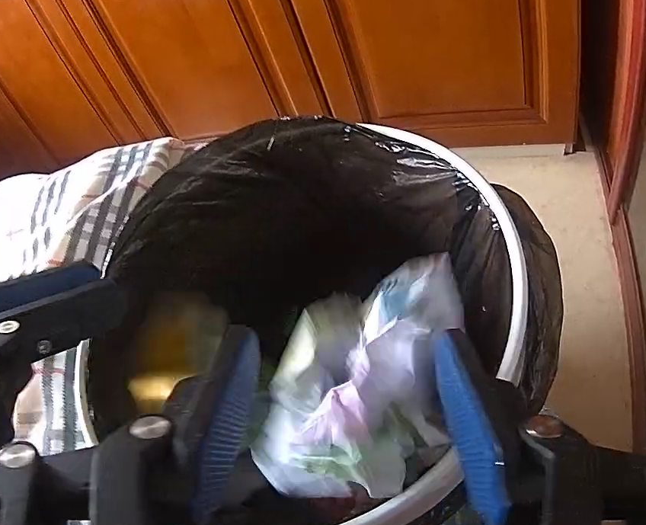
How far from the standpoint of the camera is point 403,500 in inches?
4.59

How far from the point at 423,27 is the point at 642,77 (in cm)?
32.3

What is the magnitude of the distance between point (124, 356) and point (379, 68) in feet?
2.068

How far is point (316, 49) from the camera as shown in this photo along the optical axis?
0.685m

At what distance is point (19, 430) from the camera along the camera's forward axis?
0.186 metres

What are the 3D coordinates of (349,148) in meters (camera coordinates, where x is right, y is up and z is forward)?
(0.013, 0.055, 0.223)

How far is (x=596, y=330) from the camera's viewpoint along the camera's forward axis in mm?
587

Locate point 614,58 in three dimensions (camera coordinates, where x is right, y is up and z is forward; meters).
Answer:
(0.438, 0.297, 0.556)

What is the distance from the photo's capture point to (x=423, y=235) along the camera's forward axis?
23.0cm

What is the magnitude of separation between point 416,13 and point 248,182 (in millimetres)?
506

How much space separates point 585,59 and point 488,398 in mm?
756

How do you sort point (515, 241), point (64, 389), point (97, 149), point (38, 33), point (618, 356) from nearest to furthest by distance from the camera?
point (515, 241)
point (64, 389)
point (618, 356)
point (38, 33)
point (97, 149)

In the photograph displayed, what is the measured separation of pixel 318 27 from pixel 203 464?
0.692 metres

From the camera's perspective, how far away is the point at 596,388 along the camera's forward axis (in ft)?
1.792

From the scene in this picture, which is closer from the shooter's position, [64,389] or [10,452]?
[10,452]

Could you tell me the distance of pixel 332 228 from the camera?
25.7cm

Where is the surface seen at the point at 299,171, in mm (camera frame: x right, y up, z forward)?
(-12, 47, 237)

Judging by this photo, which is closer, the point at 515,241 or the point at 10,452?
the point at 10,452

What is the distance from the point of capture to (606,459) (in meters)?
0.071

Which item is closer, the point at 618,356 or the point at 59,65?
the point at 618,356

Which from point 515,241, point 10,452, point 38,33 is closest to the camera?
point 10,452

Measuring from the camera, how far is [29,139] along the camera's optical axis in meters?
1.031

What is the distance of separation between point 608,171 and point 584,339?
11.54 inches
